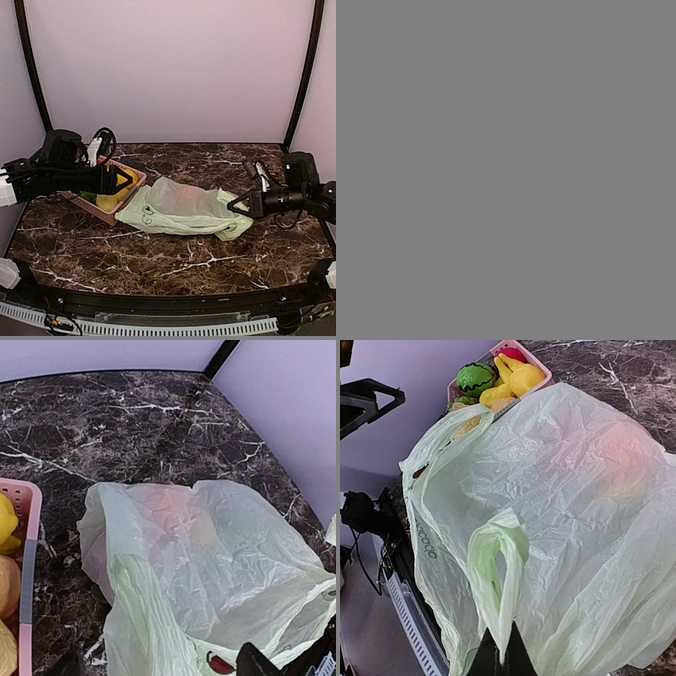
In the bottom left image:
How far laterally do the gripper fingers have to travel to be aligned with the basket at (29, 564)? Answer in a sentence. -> I need to move sideways to line up with the basket at (29, 564), and the move is 11.9 centimetres to the left.
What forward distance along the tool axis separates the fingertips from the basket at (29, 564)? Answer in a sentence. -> In the pointing direction, the distance still to close between the jaws and the basket at (29, 564) is 12.3 centimetres.
